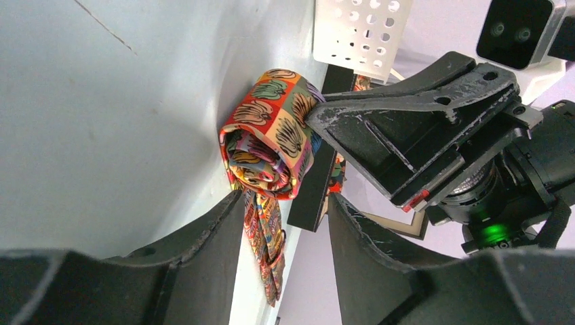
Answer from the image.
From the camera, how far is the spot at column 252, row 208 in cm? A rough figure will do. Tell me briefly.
Maybe 23 cm.
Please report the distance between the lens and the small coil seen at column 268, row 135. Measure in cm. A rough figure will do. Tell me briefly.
Maybe 13 cm.
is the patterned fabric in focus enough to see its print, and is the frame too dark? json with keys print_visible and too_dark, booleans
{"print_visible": true, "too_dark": false}
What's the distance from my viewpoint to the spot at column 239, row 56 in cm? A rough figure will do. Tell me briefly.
Around 15 cm.
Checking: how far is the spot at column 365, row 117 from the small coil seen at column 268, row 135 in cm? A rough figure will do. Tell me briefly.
I'd say 6 cm.
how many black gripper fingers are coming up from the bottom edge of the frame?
There are two black fingers at the bottom edge.
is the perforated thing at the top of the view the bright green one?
No, it's white.
